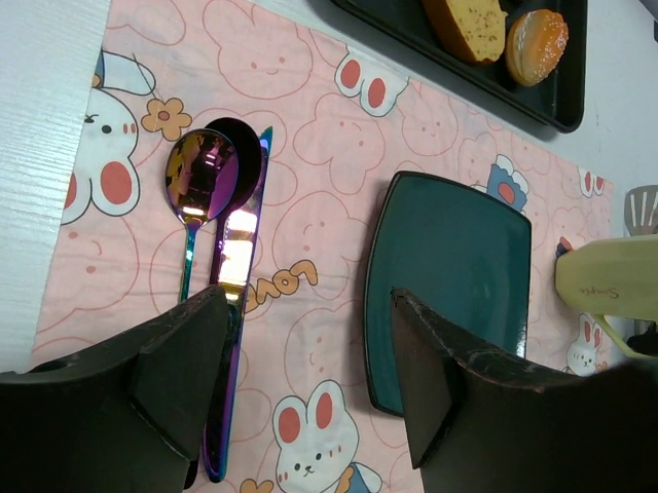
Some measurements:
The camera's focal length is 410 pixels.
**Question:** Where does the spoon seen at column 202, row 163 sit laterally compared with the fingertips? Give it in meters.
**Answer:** Something like 0.057 m to the left.

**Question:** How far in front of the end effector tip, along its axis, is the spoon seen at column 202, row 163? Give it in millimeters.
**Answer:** Roughly 84 mm.

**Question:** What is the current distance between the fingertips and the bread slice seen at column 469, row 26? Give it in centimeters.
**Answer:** It's 30.9 cm.

